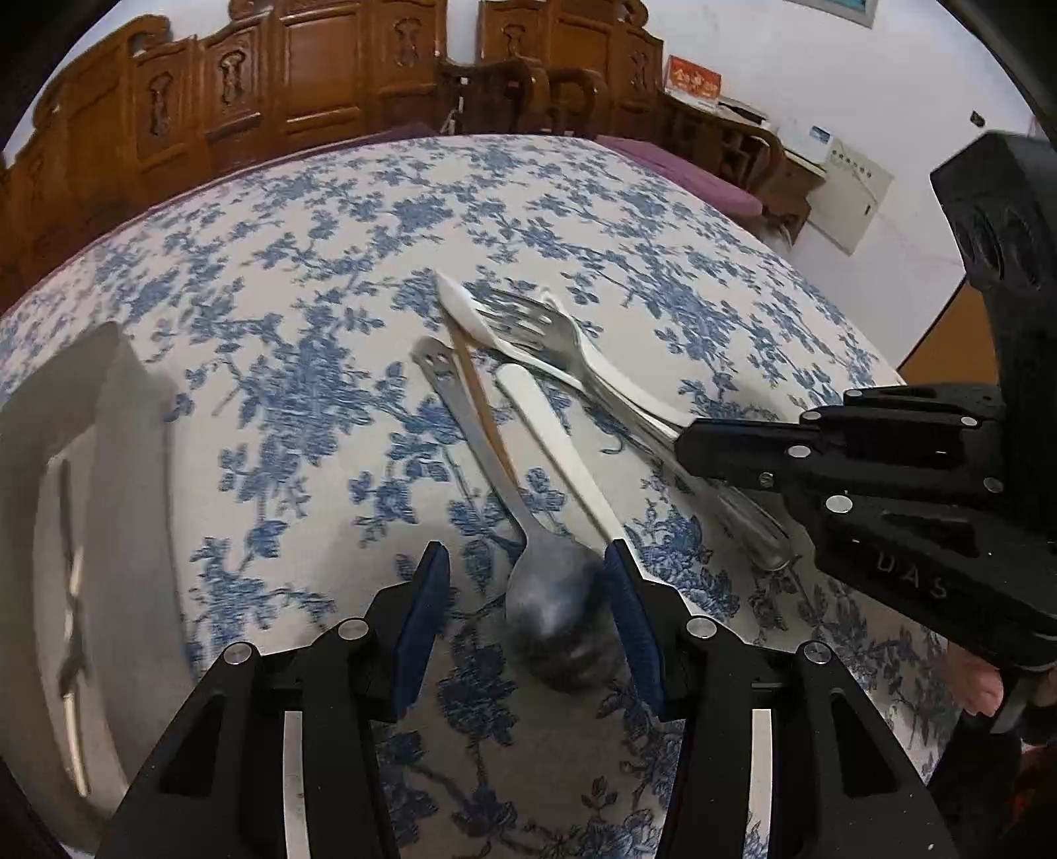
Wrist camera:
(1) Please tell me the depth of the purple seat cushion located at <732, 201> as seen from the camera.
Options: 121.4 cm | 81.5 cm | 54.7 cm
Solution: 81.5 cm
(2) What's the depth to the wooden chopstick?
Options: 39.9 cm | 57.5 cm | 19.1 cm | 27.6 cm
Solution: 19.1 cm
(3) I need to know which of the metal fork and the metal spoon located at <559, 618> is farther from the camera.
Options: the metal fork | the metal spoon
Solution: the metal fork
